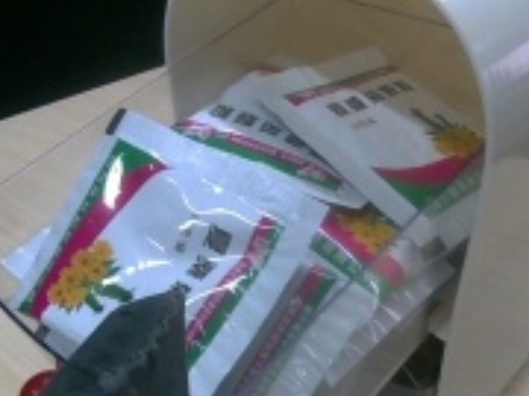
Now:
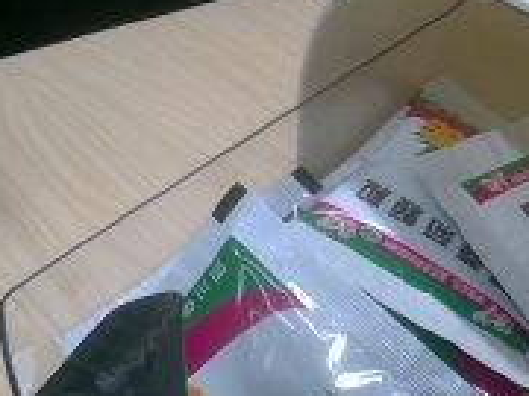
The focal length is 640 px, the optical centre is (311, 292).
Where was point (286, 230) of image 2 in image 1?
[159, 127]
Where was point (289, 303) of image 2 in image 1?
[163, 167]
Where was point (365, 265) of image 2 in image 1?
[219, 153]
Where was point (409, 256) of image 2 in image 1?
[250, 143]
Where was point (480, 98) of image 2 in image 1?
[307, 61]
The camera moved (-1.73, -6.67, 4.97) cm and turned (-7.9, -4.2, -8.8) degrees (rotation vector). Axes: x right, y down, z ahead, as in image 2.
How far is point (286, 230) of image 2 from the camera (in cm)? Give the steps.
In image 1: (159, 127)
Lens distortion: small
Without the rotation = (159, 127) rotated by (7.9, 4.2, 8.8) degrees = (236, 13)
Disparity in y = 13 - 230 = -217 px
Pixels from centre = 13 - 292 = -279 px
Depth = (focal length · move down - pixels from centre · move ahead) / disparity = (640 · (-6.67) - (-279) · 4.97) / (-217) = (-4268.8 - (-1386.63)) / (-217) = -2882.17 / (-217) = 13.3 cm
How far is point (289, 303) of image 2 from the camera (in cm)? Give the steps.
In image 1: (163, 167)
Lens distortion: small
Without the rotation = (163, 167) rotated by (7.9, 4.2, 8.8) degrees = (235, 56)
Disparity in y = 56 - 303 = -247 px
Pixels from centre = 56 - 292 = -236 px
Depth = (focal length · move down - pixels from centre · move ahead) / disparity = (640 · (-6.67) - (-236) · 4.97) / (-247) = (-4268.8 - (-1172.92)) / (-247) = -3095.88 / (-247) = 12.5 cm
